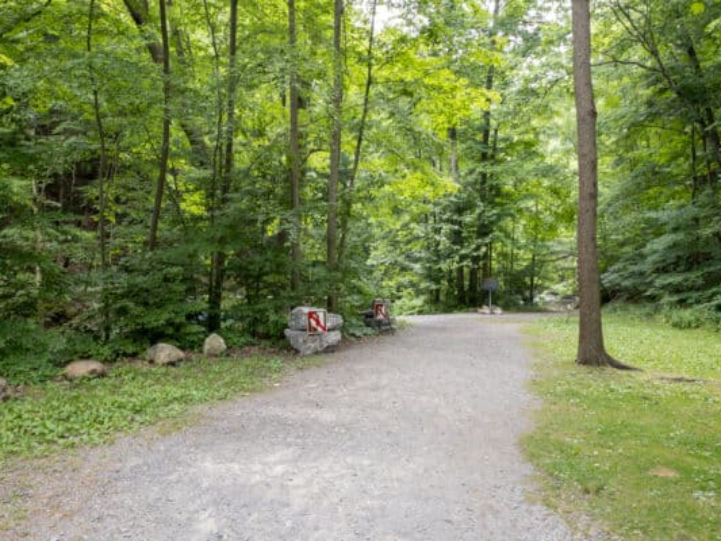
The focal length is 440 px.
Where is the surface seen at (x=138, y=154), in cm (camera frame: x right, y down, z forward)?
(-472, -246, 933)

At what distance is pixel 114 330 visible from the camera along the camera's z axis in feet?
26.4

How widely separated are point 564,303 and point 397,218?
13.7m

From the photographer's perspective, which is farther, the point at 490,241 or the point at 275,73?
the point at 490,241

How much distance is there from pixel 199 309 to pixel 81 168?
910 centimetres

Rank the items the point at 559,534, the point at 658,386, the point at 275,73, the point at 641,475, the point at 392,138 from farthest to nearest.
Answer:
the point at 392,138
the point at 275,73
the point at 658,386
the point at 641,475
the point at 559,534

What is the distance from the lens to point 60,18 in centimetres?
759

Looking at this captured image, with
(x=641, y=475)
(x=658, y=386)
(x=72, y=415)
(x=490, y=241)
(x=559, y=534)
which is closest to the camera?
(x=559, y=534)

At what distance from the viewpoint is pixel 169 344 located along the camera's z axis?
7981 millimetres

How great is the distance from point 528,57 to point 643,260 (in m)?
7.91

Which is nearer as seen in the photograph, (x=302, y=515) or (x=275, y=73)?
(x=302, y=515)

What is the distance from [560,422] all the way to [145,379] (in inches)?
219

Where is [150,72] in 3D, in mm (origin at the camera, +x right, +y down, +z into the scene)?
(-3591, -3394, 7517)

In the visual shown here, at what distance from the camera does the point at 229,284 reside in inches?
387

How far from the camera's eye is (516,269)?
22.1 m

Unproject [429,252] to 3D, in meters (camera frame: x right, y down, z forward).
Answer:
(3.13, -0.83, 20.17)

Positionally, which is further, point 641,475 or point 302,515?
point 641,475

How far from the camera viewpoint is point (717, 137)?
12.8 m

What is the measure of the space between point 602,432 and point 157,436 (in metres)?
4.56

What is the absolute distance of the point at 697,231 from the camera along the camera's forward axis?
11984mm

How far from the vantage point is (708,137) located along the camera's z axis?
12.9m

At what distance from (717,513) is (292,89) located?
8920 mm

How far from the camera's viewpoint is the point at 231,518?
119 inches
